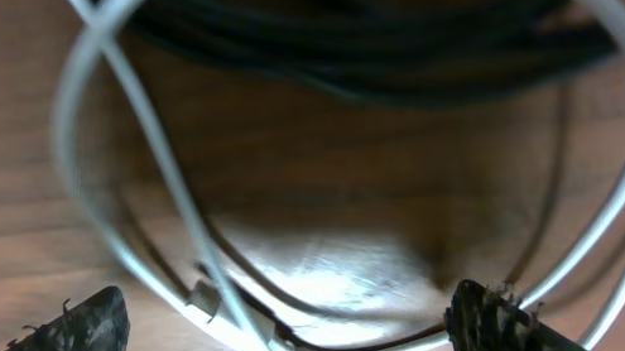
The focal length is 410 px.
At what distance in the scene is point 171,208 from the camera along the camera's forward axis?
9.7 centimetres

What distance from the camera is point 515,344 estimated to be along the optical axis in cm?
8.0

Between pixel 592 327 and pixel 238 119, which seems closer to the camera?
pixel 238 119

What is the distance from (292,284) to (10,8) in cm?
9.0

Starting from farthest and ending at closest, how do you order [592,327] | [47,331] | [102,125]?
[592,327] > [102,125] > [47,331]

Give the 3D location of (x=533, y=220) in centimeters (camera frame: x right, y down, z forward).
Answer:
(5.3, 1.1, 10.2)

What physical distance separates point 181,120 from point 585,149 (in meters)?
0.092

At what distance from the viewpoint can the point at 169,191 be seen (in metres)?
0.096

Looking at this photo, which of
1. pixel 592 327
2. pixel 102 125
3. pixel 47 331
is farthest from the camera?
pixel 592 327

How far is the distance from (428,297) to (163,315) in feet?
0.229

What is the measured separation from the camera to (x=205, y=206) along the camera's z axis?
0.098 metres

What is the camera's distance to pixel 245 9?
8.5 centimetres

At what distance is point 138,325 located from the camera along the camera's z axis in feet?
0.350

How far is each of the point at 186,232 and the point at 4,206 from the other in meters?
0.046

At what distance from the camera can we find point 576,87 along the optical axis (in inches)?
3.68

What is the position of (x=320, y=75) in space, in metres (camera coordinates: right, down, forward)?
(0.001, -0.022, 0.090)

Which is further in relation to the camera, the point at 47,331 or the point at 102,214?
the point at 102,214

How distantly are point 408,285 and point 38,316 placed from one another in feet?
0.326

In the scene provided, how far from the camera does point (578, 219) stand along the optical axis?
0.337 feet

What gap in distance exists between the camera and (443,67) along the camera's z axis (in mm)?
91

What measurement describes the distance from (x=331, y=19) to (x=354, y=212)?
0.145 feet

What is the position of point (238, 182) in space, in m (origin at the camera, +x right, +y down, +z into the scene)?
(-0.018, 0.002, 0.096)
